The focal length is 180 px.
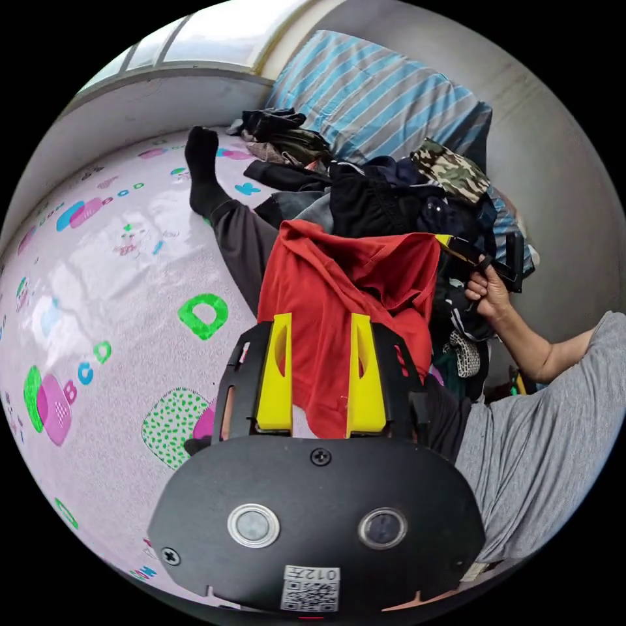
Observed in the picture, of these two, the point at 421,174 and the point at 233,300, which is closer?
the point at 233,300

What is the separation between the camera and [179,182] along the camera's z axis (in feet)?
1.172

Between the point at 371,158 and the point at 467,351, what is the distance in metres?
0.835

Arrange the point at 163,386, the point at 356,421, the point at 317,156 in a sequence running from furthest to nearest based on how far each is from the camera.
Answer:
1. the point at 317,156
2. the point at 163,386
3. the point at 356,421

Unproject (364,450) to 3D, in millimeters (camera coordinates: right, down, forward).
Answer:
(16, 41, 48)

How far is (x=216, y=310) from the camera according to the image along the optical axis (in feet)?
0.906

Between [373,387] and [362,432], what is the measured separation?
20 mm

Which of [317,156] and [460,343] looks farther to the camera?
[317,156]

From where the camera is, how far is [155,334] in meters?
0.214

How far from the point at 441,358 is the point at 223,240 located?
0.675 meters

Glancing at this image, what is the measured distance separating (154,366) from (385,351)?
0.292 meters

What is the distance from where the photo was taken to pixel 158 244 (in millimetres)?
269

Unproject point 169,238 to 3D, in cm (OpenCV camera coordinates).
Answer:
(-29.8, -16.3, 28.5)

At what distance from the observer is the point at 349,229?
391 mm

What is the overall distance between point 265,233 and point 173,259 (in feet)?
0.600

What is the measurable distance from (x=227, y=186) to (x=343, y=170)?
34.5 centimetres

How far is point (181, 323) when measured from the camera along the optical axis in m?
0.241

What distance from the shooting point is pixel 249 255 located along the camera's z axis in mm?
294

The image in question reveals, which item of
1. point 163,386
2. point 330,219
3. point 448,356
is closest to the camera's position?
point 163,386

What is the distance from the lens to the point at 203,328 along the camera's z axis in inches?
10.04

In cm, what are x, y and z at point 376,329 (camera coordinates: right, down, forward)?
(3.6, 0.6, 10.5)

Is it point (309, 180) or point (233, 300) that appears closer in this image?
point (233, 300)

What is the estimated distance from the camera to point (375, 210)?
1.236 feet
